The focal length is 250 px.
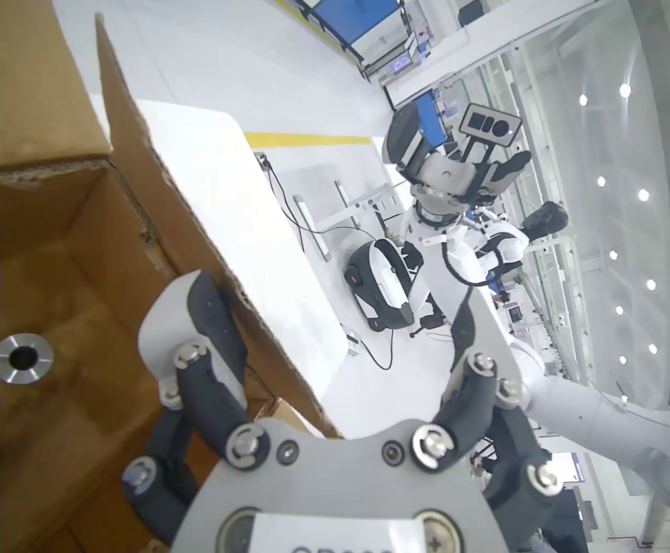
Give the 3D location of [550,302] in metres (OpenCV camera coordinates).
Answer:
(4.903, 0.612, 5.645)

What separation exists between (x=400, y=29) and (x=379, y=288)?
4.799 metres

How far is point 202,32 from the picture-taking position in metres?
1.390

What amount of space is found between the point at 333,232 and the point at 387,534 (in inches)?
79.09

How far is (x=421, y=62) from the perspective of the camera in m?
4.848

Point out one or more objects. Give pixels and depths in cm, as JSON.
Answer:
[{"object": "box", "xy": [78, 261], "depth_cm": 21.6}]

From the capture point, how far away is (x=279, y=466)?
5.6cm

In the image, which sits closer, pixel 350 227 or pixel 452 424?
pixel 452 424

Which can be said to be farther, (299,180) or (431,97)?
(431,97)

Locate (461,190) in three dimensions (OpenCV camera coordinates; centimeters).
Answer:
(13.1, -9.3, 26.9)

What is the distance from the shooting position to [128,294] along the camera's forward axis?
215 mm

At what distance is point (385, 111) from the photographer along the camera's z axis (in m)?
5.003

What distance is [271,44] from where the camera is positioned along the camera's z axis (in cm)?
202.8

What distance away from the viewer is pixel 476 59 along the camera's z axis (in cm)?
442.6

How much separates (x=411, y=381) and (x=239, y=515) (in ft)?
8.735

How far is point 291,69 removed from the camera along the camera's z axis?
220.3cm

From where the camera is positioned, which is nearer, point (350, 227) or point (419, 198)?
point (419, 198)

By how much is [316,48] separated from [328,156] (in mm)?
1647
